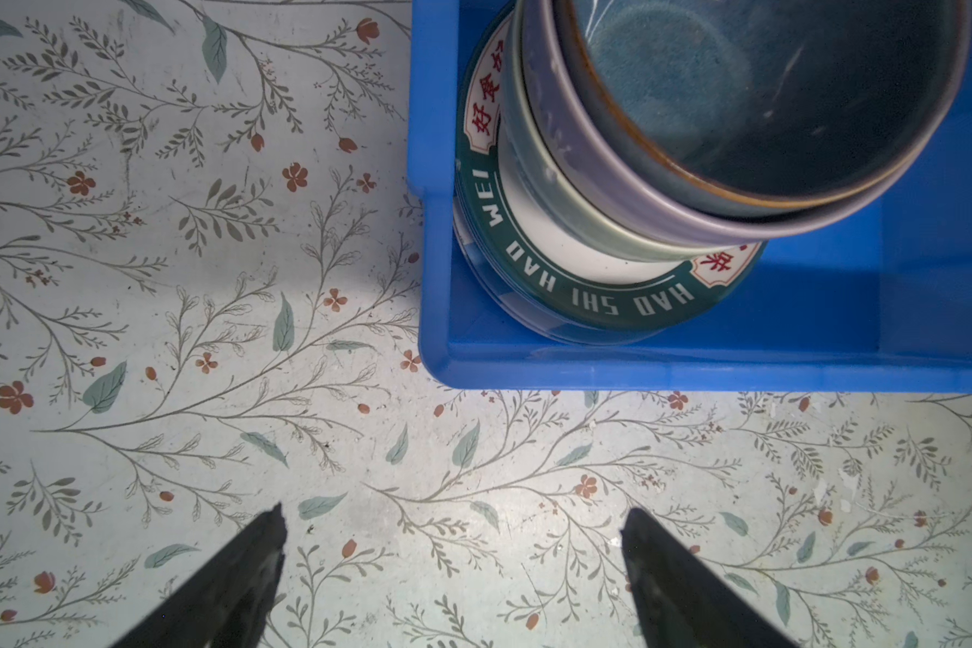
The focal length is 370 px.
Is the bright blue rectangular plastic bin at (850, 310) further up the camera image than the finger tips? Yes.
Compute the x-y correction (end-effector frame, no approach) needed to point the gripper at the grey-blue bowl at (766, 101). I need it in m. Right: 0.150 meters and up: 0.097 meters.
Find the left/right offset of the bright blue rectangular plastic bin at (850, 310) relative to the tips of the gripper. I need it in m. Right: 0.302 meters.
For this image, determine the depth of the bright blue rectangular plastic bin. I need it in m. 0.273 meters.
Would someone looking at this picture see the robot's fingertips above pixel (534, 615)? Yes.
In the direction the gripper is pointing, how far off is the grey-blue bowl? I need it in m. 0.131 meters.
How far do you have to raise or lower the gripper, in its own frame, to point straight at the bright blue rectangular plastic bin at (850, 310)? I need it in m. Down: 0.028 meters.
